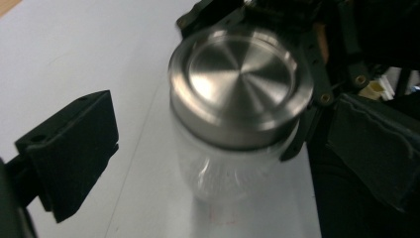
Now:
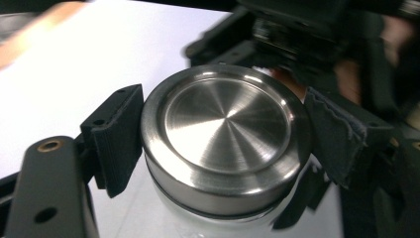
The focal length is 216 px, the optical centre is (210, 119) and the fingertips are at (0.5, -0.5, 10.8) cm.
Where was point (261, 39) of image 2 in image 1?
[252, 4]
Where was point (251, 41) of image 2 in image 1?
[240, 9]
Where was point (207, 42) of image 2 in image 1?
[198, 12]
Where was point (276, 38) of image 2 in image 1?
[265, 3]
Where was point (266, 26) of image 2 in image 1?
out of view
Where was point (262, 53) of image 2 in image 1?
[251, 18]
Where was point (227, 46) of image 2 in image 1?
[216, 16]
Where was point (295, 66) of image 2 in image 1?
[281, 27]
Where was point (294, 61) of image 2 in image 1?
[280, 23]
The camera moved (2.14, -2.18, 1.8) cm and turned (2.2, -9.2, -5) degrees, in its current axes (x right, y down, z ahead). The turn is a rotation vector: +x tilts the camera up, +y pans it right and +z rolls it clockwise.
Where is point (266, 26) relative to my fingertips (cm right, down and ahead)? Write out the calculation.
In image 1: out of view, so can't triangulate
Depth by eye ≈ 11.7 cm
Right of the camera = (x - centre x) * depth / focal length = (266 - 210) * 11.7 / 216 = 3.0 cm
Down from the camera = (y - centre y) * depth / focal length = (26 - 119) * 11.7 / 216 = -5.0 cm
From the fingertips = (right, down, depth) - fingertips = (3.0, -5.0, 11.7) - (0.5, -0.5, 10.8) = (2.5, -4.5, 0.9) cm
Would closing now pinch that exact spot? no
